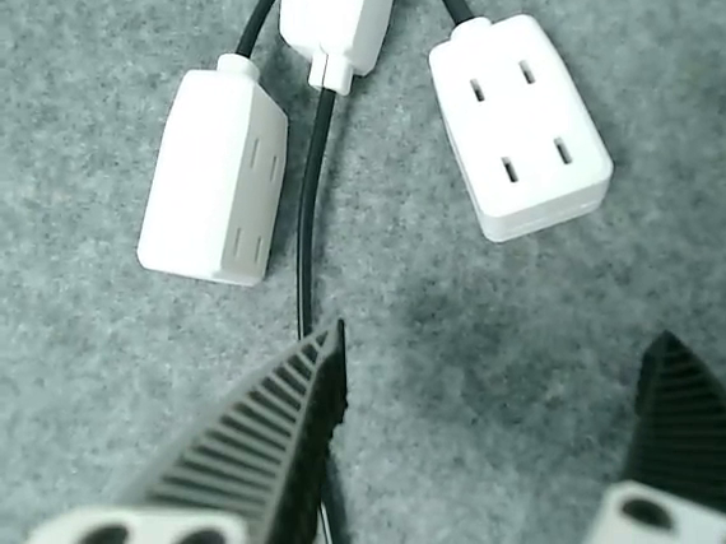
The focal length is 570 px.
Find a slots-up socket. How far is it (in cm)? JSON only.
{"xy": [517, 124], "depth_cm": 12.8}
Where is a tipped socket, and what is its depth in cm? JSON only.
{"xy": [210, 176], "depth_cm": 13.2}
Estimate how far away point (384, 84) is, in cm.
15.9
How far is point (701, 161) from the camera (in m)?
0.145
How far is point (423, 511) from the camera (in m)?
0.144
